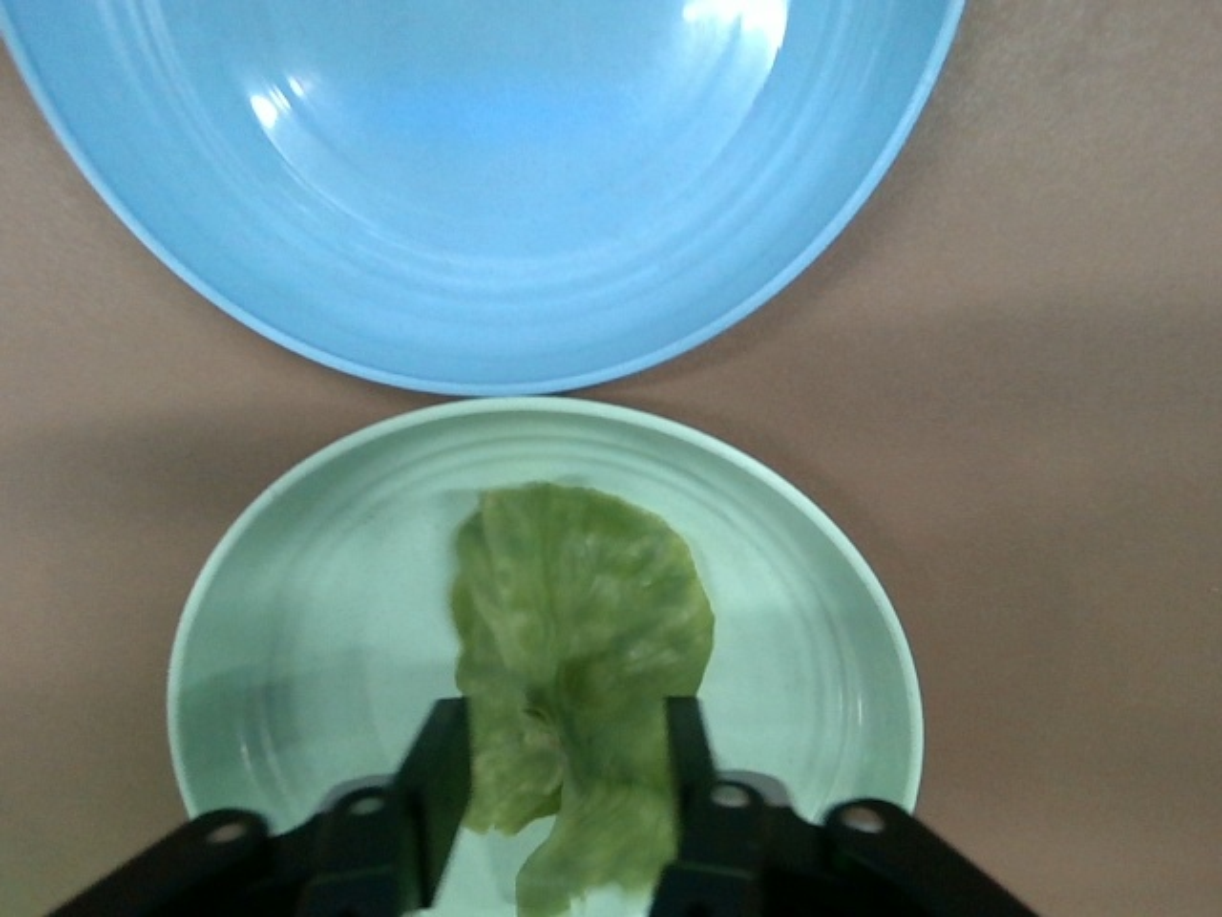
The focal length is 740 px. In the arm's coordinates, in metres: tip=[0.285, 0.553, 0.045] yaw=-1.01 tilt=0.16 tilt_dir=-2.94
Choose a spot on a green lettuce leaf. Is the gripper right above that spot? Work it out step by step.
Green lettuce leaf: pixel (575, 612)
Going straight down, the gripper lands at: (575, 682)
Gap right in the image: about -0.001 m
Gap up in the image: about 0.016 m
Image right, in the arm's axes = (cos(yaw), sin(yaw)) = (cos(-1.01), sin(-1.01)) = (0.532, -0.847)
Image up, in the arm's axes = (-sin(yaw), cos(yaw)) = (0.847, 0.532)
Move = gap right * image right + gap up * image up = -0.001 * (0.532, -0.847) + 0.016 * (0.847, 0.532) = (0.013, 0.009) m
New position = tip + move = (0.285, 0.553) + (0.013, 0.009) = (0.298, 0.562) m
Length of the move = sqrt(0.013^2 + 0.009^2) = 0.016 m
Lined up (within 0.02 m)? 0.016 < 0.02, so yes
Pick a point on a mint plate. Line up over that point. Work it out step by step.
Mint plate: pixel (802, 633)
Going straight down, the gripper lands at: (575, 682)
Gap right in the image: about 0.059 m
Gap up in the image: about 0.004 m
Image right, in the arm's axes = (cos(yaw), sin(yaw)) = (cos(-1.01), sin(-1.01)) = (0.532, -0.847)
Image up, in the arm's axes = (-sin(yaw), cos(yaw)) = (0.847, 0.532)
Move = gap right * image right + gap up * image up = 0.059 * (0.532, -0.847) + 0.004 * (0.847, 0.532) = (0.035, -0.048) m
New position = tip + move = (0.285, 0.553) + (0.035, -0.048) = (0.320, 0.505) m
Length of the move = sqrt(0.035^2 + (-0.048)^2) = 0.059 m
Lined up already (within 0.02 m)? 0.059 >= 0.02, so no
